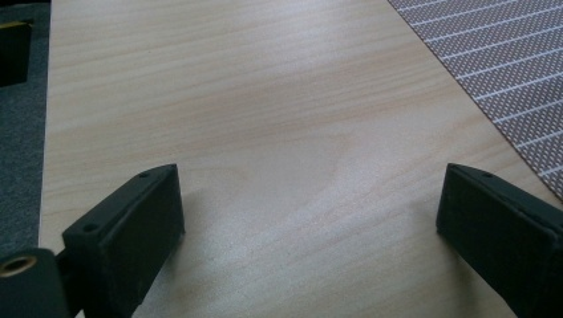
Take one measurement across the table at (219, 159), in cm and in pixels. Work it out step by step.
Real size ≈ 18.5 cm
Edges: (45, 159), (521, 159)
Apparent size = 521 − 45 = 476 px
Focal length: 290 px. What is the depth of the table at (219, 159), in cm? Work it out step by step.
Distance from the camera = focal length × real size / apparent size = 290 × 18.5 / 476 = 11.3 cm
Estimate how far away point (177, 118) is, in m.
0.119
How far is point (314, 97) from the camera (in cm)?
12.5
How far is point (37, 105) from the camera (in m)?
0.932
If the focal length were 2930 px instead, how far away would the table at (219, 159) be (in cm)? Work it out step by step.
Distance from the camera = focal length × real size / apparent size = 2930 × 18.5 / 476 = 113.9 cm
